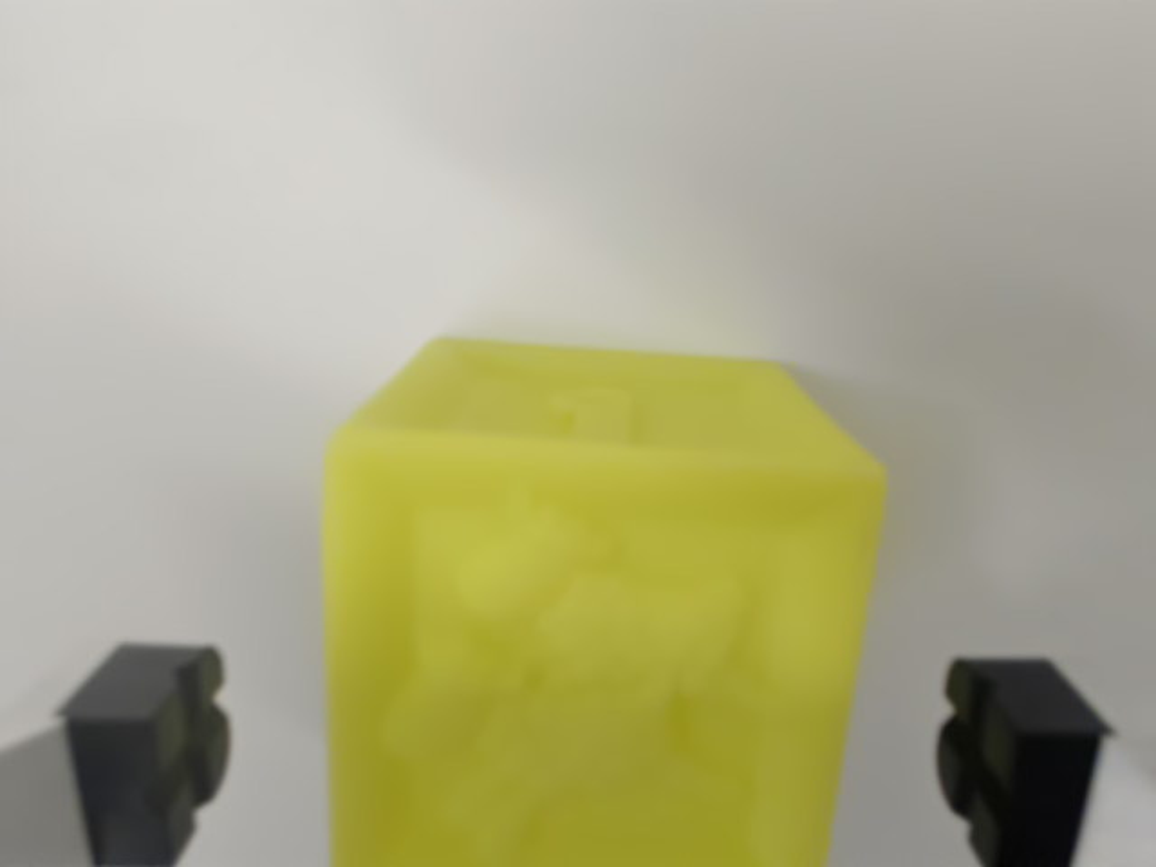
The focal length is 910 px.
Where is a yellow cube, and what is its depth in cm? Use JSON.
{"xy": [600, 559], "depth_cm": 9.5}
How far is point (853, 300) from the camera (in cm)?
13.8
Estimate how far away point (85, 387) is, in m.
0.145
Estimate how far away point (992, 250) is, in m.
0.136
